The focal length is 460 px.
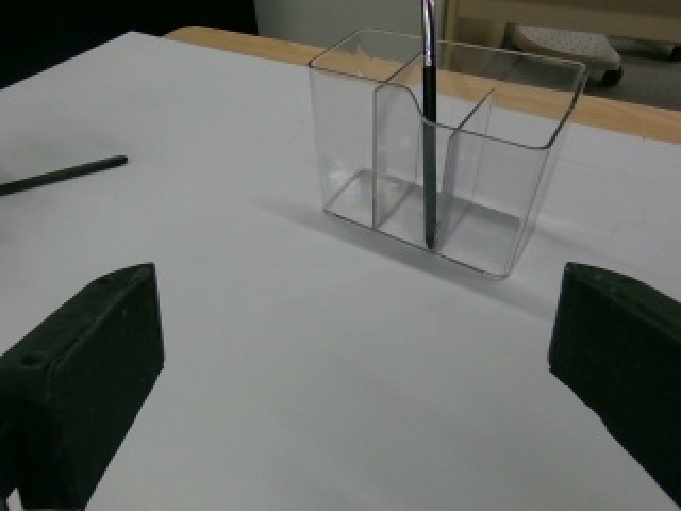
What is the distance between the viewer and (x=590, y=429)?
0.202 meters

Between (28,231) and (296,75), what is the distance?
289 mm

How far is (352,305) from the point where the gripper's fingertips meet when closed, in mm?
144

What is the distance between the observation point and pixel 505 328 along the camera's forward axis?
0.241 m

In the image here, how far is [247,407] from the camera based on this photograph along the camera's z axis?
214 millimetres

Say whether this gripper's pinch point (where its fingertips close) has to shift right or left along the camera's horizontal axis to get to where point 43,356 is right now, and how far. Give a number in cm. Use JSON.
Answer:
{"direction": "left", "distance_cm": 4.3}

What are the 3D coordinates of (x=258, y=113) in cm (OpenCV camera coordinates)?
(-7.5, -12.9, 41.9)

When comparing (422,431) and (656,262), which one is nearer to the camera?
(422,431)

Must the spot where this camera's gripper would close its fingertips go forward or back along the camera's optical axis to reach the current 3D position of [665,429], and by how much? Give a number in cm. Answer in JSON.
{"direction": "back", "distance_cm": 3.6}

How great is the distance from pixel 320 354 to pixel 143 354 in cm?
15.5

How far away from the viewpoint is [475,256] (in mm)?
262

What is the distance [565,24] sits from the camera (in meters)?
1.271

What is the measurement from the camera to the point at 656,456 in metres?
0.078

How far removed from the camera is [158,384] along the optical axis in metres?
0.224

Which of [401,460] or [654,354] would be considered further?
[401,460]

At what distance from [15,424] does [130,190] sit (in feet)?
1.034

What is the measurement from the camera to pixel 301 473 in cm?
19.2

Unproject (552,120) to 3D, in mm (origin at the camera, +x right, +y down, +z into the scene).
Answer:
(110, -71, 247)

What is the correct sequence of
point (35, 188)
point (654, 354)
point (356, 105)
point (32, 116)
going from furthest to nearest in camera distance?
point (32, 116), point (35, 188), point (356, 105), point (654, 354)

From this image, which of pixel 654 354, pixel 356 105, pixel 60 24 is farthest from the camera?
pixel 60 24

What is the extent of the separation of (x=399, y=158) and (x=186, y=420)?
168 mm

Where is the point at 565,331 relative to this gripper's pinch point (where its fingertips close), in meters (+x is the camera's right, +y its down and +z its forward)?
(0.044, 0.007, -0.014)

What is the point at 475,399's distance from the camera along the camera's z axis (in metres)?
0.213

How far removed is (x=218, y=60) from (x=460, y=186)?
0.388 metres

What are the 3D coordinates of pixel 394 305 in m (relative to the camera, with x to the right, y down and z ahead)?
(0.029, 0.027, 0.254)

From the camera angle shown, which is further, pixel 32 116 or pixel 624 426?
pixel 32 116

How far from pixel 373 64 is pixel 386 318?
15.0 centimetres
